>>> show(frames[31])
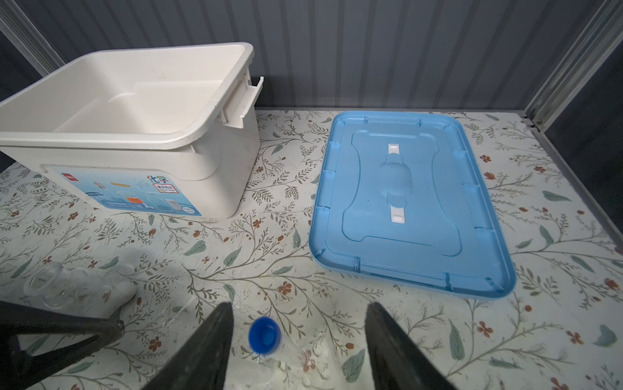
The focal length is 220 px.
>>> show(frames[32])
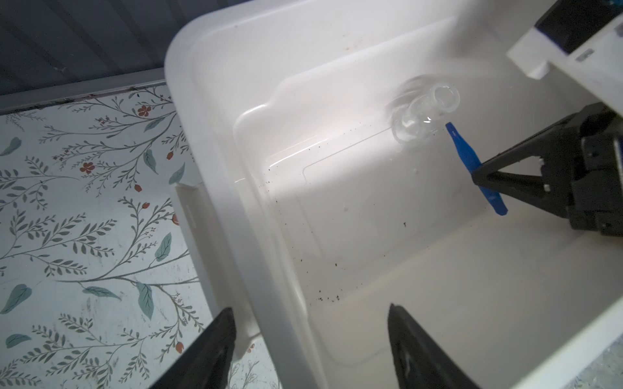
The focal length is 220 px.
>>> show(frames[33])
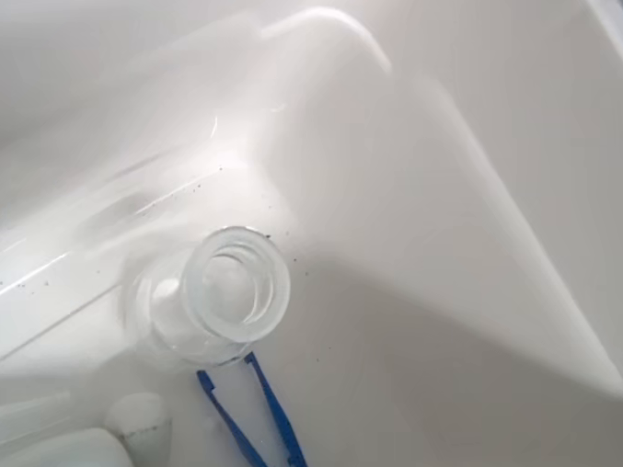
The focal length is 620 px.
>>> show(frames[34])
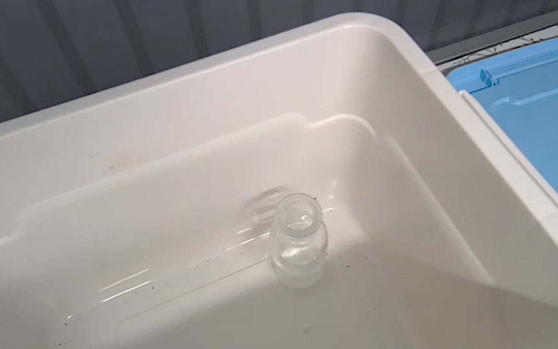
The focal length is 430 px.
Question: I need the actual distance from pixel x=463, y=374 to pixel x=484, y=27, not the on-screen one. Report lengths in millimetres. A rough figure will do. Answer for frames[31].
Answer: Estimated: 507 mm.

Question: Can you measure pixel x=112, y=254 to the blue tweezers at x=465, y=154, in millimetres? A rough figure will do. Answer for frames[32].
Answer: 403 mm

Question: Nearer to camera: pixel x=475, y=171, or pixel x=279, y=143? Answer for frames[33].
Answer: That's pixel x=475, y=171.

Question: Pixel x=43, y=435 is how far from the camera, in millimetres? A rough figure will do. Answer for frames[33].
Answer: 231 mm.

